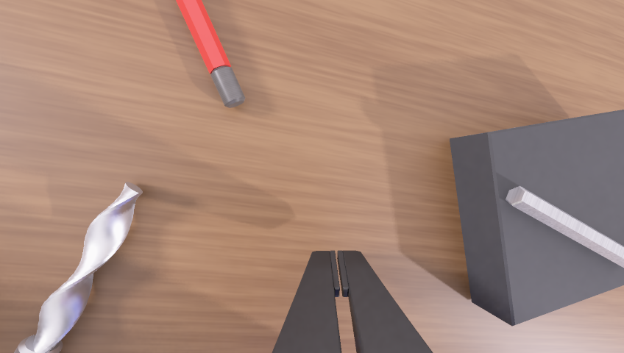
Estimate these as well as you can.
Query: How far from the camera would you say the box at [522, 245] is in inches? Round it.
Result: 4
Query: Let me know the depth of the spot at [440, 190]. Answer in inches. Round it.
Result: 5
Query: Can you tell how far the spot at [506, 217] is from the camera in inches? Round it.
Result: 4
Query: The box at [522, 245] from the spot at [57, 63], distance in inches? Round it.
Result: 7
